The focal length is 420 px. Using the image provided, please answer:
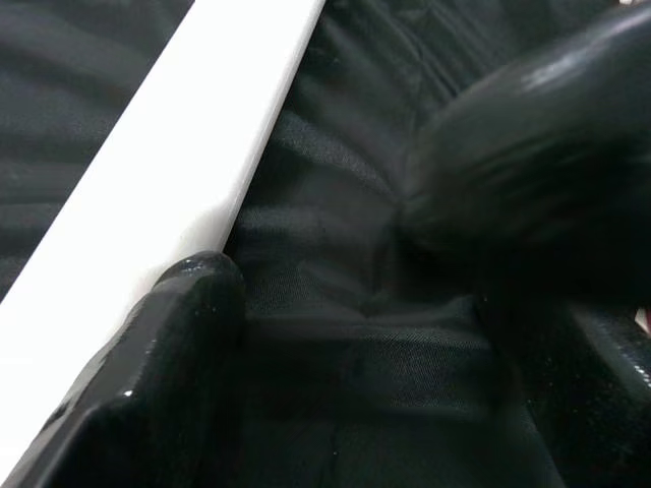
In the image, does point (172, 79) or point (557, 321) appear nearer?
point (557, 321)

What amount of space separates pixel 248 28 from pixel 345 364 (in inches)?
3.96

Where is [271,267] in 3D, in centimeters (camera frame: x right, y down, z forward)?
(-1.5, 0.7, 11.0)

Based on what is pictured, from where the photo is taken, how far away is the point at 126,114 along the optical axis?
108 millimetres

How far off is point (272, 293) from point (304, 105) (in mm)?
68

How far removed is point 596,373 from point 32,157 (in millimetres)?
143

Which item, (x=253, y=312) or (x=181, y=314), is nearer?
(x=181, y=314)

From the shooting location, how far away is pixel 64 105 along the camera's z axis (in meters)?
0.127

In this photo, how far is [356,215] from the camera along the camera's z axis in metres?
0.125

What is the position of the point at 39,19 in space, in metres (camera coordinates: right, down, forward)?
(-0.096, -0.073, 0.136)

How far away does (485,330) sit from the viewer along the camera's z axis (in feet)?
0.279

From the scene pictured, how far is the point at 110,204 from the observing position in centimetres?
9.6

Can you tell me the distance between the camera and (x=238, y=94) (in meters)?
0.113

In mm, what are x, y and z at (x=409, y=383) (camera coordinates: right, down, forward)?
(18, 32, 94)

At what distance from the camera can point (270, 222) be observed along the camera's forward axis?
115mm

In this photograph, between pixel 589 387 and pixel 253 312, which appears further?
pixel 253 312

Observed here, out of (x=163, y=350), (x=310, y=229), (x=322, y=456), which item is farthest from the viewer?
(x=310, y=229)

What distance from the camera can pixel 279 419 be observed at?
89mm

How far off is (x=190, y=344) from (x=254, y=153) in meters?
0.058

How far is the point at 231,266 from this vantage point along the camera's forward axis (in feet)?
0.288

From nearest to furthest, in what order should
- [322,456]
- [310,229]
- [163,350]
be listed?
[163,350]
[322,456]
[310,229]

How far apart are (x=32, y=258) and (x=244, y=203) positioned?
51 millimetres

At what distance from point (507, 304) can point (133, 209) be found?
8.5 centimetres
